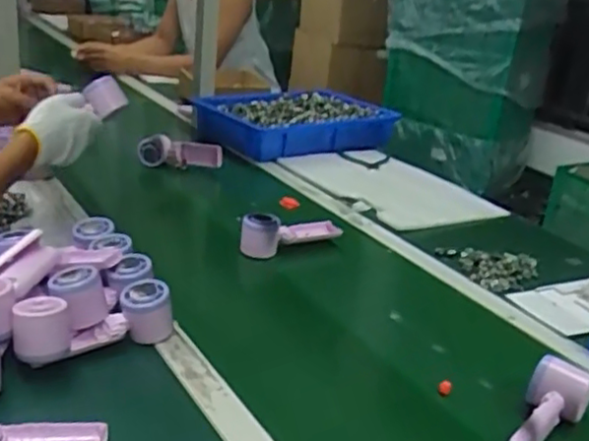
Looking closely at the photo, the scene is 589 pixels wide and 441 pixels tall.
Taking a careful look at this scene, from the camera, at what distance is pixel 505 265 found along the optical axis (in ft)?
3.501

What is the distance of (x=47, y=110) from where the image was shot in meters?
0.982

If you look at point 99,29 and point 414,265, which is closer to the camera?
point 414,265

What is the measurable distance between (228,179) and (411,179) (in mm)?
398

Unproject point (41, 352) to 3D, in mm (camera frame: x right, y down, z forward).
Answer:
(-263, 138, 708)

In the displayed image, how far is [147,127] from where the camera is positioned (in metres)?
1.733

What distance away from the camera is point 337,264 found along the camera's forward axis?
1.088 m

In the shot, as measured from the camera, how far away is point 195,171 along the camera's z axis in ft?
4.538

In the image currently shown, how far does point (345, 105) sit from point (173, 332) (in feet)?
3.292

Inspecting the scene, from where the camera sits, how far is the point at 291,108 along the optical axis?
1.676 metres

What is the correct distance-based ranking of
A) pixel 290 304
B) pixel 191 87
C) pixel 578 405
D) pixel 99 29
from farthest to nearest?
pixel 99 29 > pixel 191 87 > pixel 290 304 > pixel 578 405

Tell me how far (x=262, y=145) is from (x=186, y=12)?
1.294 m

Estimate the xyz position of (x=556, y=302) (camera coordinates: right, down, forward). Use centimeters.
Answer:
(36.9, 11.6, 96.4)

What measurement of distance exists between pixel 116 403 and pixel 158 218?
79.5 cm

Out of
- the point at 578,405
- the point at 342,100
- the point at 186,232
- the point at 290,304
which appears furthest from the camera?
the point at 342,100

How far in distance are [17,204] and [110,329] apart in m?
0.411

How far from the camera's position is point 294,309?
1.074 metres

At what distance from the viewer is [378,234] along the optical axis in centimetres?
117.7

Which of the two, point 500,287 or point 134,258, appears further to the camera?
point 500,287

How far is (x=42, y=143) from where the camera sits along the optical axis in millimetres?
1010

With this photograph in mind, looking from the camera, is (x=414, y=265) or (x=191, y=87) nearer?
(x=414, y=265)

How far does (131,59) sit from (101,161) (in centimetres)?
95.2

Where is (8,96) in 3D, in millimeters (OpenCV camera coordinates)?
(-477, -206, 1134)
